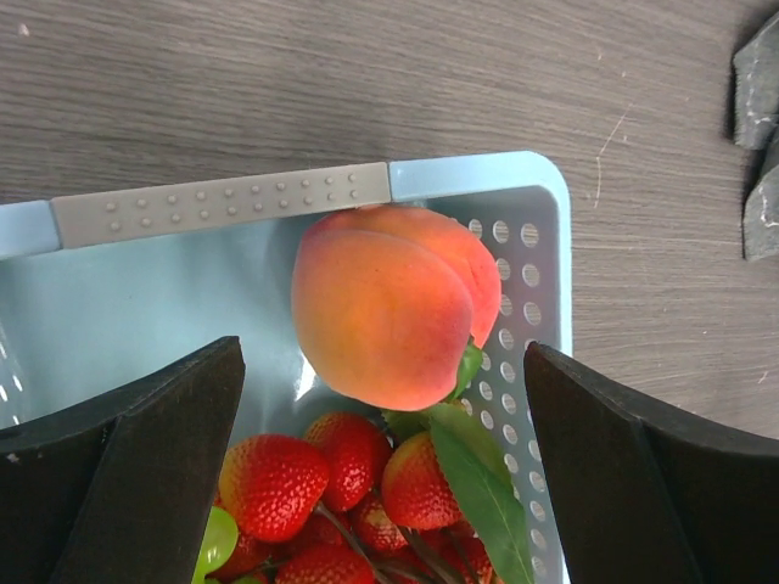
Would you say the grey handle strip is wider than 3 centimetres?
Nope
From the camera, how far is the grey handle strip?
Depth: 11.3 centimetres.
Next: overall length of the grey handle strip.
It's about 7.7 centimetres long.
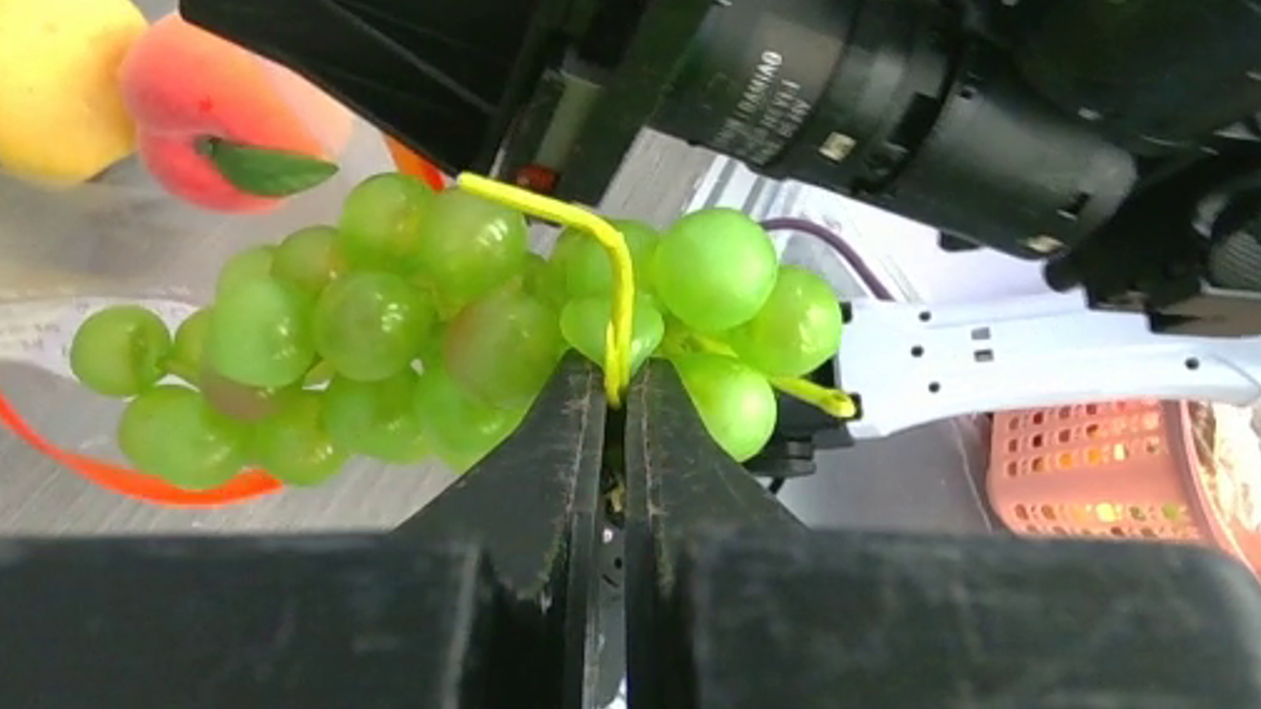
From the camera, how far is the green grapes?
Depth: 16.2 centimetres.
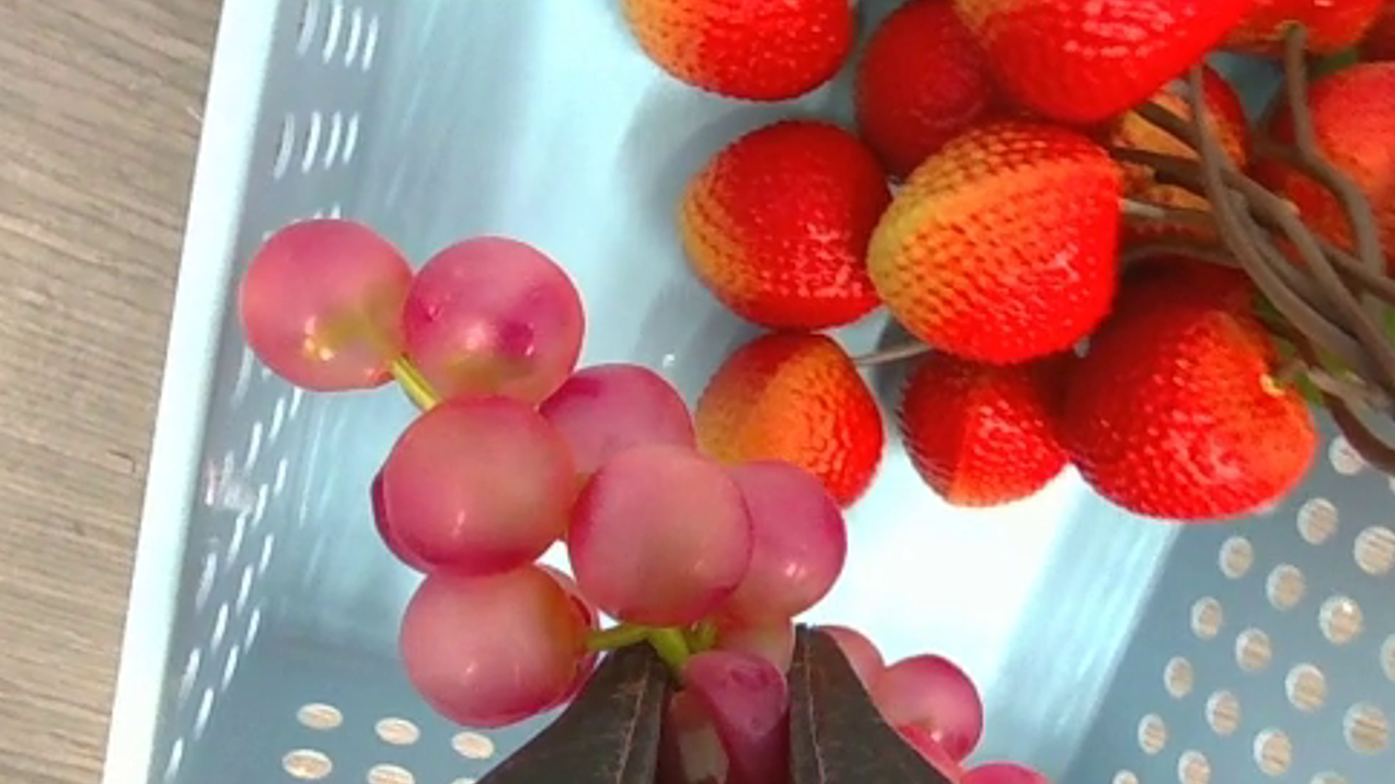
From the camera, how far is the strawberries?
Depth: 15.9 centimetres.
